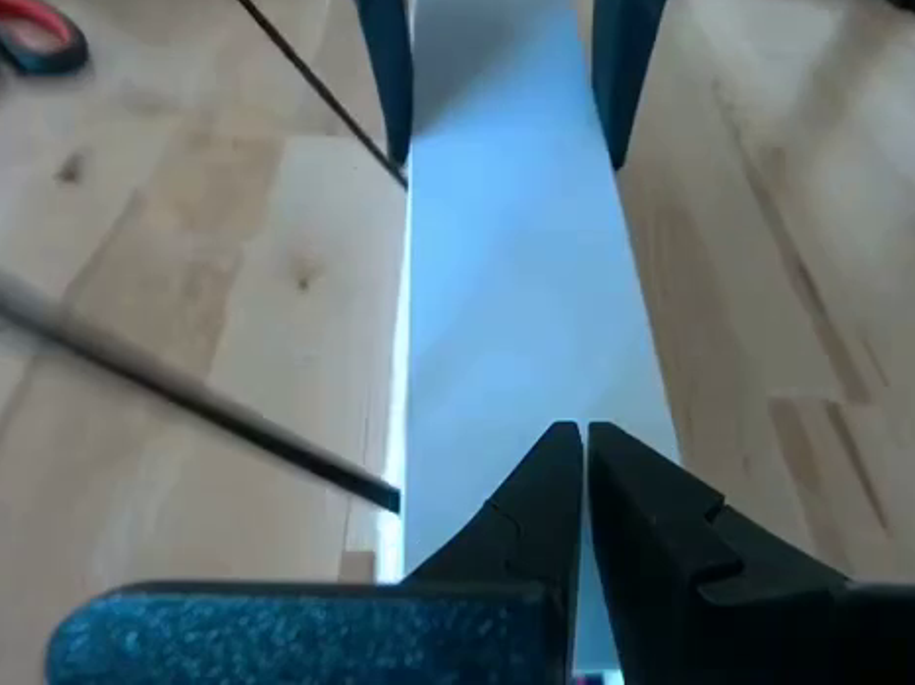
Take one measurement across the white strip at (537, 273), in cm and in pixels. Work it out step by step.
Physical size ≈ 4.8 cm
Edges: (411, 273), (635, 273)
Size in the image = 635 - 411 = 224 px
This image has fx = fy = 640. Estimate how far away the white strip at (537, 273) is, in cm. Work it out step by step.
Depth = focal length · physical size / size in the image = 640 · 4.8 / 224 = 13.7 cm
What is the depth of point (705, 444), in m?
0.198
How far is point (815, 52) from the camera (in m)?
0.434
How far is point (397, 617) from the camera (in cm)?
3.4
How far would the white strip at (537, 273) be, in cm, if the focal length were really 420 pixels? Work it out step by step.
Depth = focal length · physical size / size in the image = 420 · 4.8 / 224 = 9.0 cm
